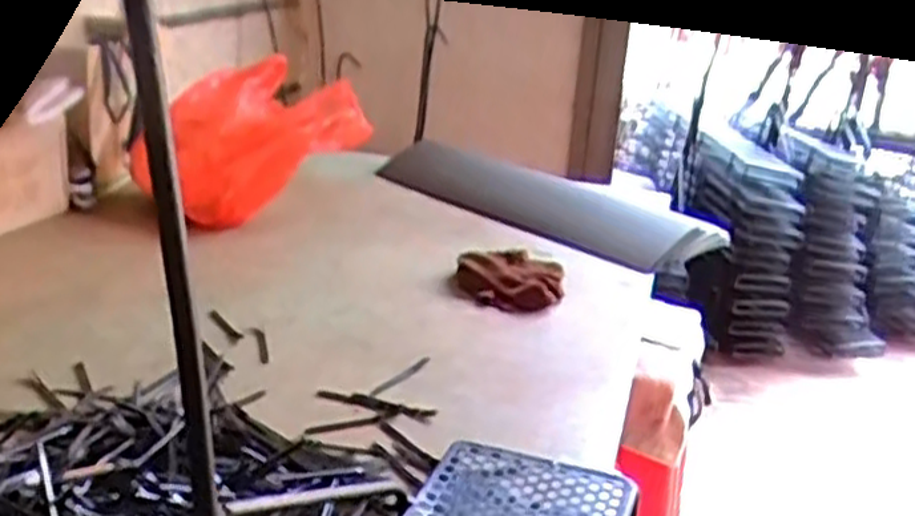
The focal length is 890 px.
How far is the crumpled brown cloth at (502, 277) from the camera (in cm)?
115.2
